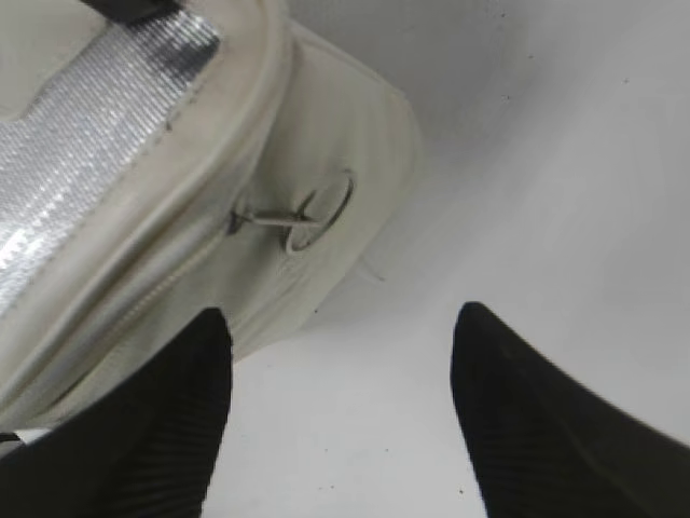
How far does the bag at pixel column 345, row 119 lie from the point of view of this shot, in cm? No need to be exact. Around 15 cm.
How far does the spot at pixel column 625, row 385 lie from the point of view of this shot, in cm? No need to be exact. Around 20 cm.
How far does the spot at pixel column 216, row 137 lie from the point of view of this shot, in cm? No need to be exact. Around 10 cm.
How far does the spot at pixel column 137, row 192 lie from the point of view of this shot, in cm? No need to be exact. Around 11 cm.
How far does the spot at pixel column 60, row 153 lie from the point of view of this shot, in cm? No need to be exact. Around 12 cm.
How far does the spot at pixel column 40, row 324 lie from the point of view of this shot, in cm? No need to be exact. Around 11 cm.
